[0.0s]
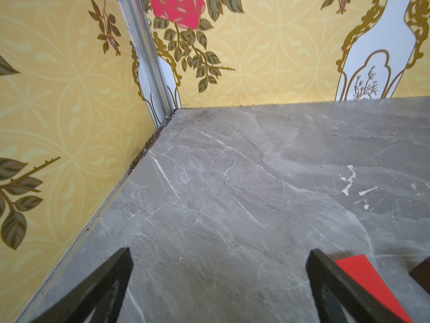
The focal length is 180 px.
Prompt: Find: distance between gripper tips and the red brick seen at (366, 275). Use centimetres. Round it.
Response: 16

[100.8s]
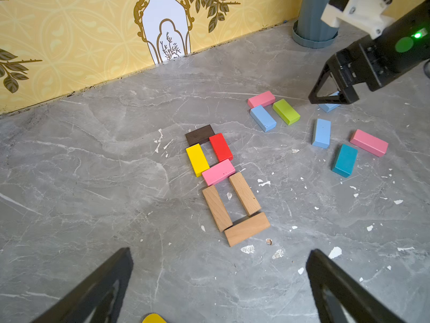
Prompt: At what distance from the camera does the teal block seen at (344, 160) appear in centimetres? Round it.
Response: 35

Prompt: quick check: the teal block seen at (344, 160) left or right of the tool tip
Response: right

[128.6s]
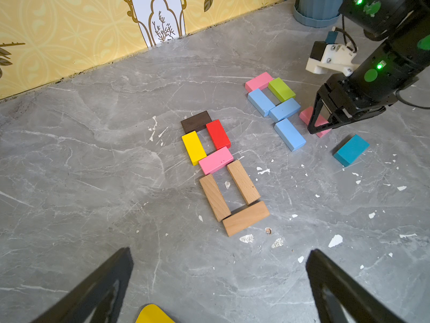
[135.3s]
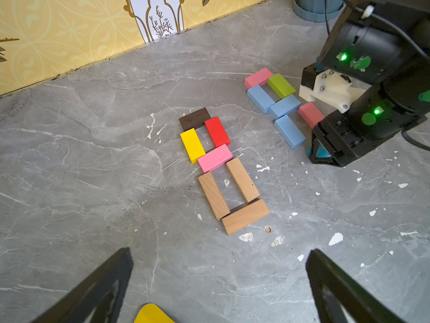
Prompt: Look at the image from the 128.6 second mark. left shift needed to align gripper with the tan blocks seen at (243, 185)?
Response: No.

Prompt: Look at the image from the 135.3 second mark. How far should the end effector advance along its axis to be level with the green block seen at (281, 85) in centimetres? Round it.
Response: 34

